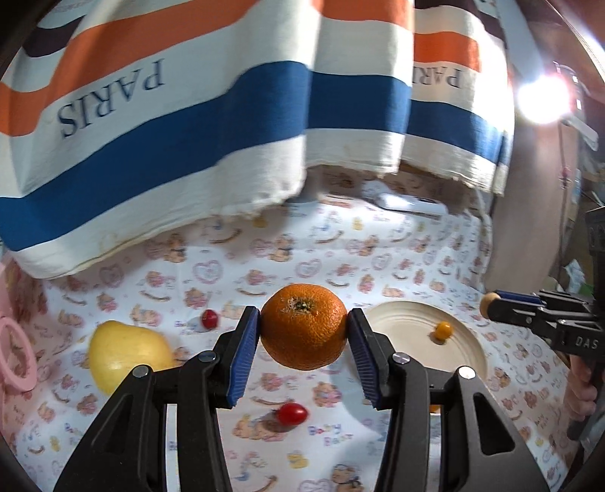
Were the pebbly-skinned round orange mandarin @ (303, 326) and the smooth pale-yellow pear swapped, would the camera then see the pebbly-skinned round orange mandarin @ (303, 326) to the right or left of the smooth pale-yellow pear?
Left
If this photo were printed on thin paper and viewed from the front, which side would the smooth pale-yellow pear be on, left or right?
Left
